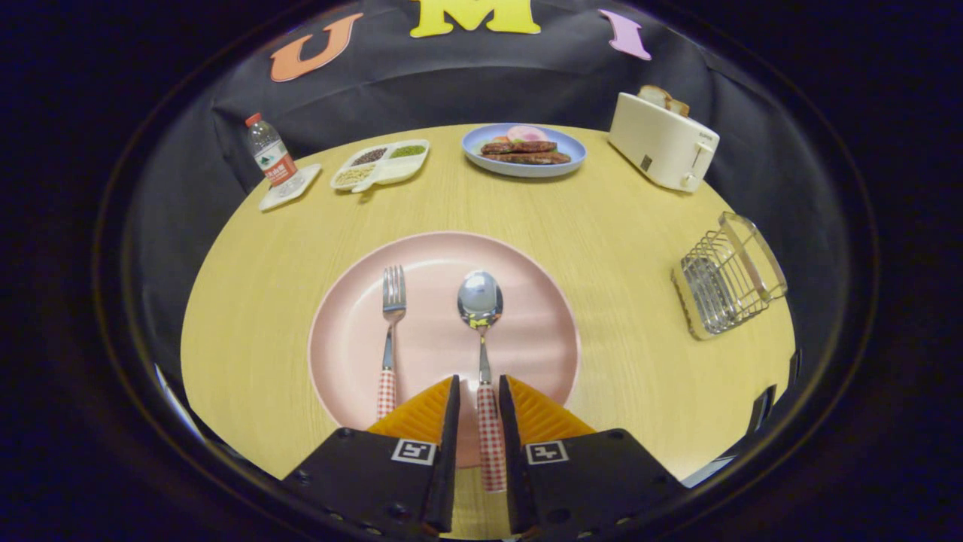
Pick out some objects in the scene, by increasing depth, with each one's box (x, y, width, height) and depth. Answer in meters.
1. pink plate: [308, 232, 273, 235]; 0.170 m
2. silver spoon: [457, 270, 49, 222]; 0.187 m
3. silver fork: [377, 266, 29, 154]; 0.190 m
4. white divided dish: [330, 139, 100, 54]; 0.308 m
5. blue plate: [462, 123, 125, 55]; 0.347 m

